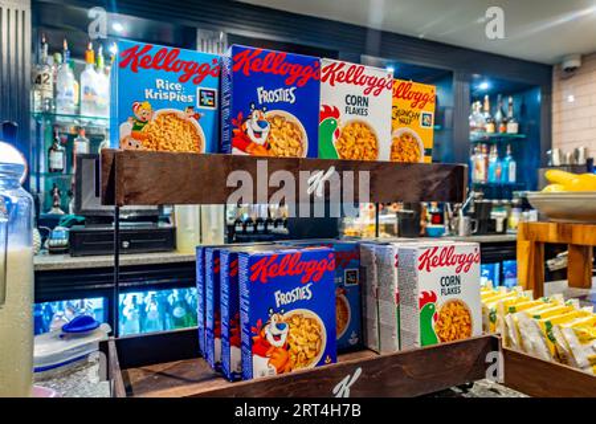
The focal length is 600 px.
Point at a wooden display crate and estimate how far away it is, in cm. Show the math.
Location: (358, 367)
Edge pixels: (111, 370), (485, 370)
Apparent span = 485 - 111 = 374 px
Actual span: about 43.5 cm
Depth = focal length * actual span / apparent span = 600 * 43.5 / 374 = 69.8 cm
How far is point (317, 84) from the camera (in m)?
0.705
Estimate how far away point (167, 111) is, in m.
0.651
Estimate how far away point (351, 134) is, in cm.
74.3
